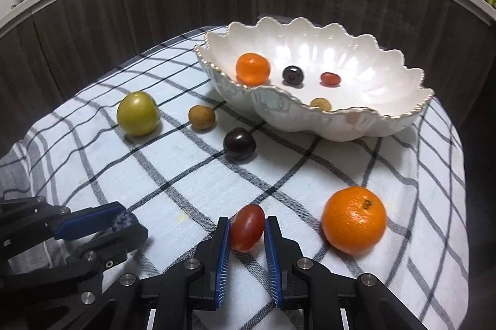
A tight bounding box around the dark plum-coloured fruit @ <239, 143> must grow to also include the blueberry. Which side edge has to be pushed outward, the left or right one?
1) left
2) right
1
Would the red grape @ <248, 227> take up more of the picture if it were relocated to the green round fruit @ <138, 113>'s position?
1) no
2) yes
1
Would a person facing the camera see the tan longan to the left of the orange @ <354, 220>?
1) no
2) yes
1
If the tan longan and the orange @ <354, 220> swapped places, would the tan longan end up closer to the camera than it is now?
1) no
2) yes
2
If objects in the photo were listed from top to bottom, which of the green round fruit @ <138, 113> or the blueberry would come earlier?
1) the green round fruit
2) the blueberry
1
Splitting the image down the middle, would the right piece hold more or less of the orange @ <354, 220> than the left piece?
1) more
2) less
1
